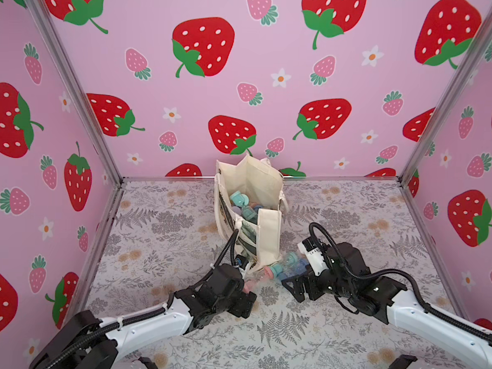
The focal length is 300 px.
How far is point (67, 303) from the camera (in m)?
0.939
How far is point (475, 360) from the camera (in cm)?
45.5
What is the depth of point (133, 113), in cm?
104.7
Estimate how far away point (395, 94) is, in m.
1.001
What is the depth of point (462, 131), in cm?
95.2
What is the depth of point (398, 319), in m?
0.554
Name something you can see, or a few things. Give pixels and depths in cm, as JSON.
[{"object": "aluminium corner frame post", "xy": [477, 49], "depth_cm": 85.4}, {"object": "left aluminium corner post", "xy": [50, 31], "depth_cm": 80.9}]
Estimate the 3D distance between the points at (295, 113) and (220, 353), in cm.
80.0
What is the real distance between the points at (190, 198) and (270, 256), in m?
0.404
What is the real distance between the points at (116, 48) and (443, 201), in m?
1.157
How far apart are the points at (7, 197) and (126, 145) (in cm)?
49.4
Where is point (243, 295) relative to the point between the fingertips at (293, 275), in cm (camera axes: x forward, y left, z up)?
-6.0, 13.6, -3.7
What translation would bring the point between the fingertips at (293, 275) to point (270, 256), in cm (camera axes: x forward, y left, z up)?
16.2, 4.9, 2.5
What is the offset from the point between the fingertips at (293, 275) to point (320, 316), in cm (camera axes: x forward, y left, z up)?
6.2, -9.0, -13.5
